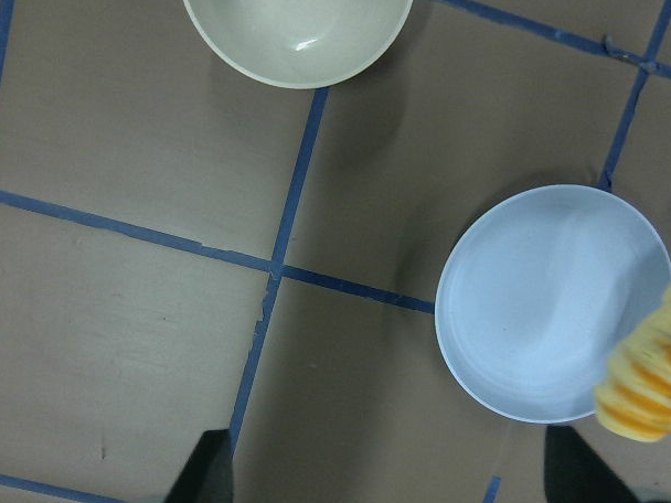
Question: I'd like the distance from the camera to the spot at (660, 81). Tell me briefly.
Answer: Depth: 41.5 cm.

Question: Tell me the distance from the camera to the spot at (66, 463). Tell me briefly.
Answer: Roughly 44.5 cm.

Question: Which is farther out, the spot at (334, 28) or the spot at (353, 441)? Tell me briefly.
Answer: The spot at (353, 441) is further.

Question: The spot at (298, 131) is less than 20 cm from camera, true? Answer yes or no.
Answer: no

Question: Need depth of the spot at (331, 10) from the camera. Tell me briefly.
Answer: Its depth is about 38.7 cm.

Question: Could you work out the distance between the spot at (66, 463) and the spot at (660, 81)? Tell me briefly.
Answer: ~59.6 cm

